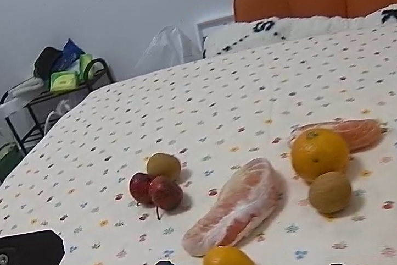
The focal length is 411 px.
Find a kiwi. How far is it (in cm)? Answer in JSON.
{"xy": [164, 165], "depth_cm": 32.5}
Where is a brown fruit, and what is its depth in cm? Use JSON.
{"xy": [330, 191], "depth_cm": 24.5}
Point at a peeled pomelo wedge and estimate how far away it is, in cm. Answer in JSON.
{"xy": [239, 205], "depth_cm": 25.7}
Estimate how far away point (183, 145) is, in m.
0.383
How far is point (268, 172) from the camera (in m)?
0.278
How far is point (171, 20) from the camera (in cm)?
177.7
